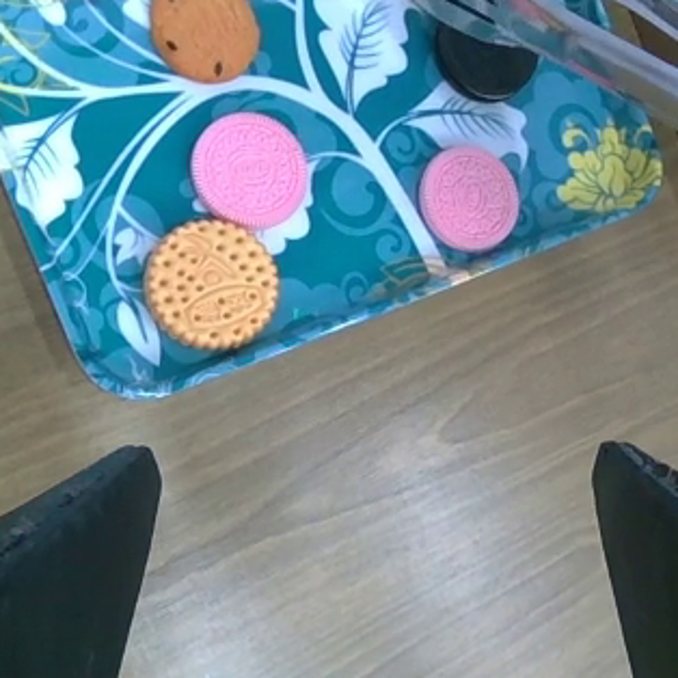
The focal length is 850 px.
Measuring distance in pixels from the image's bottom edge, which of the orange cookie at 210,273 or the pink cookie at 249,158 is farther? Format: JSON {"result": "the pink cookie"}
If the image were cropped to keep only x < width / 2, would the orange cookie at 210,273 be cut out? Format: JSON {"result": "no"}
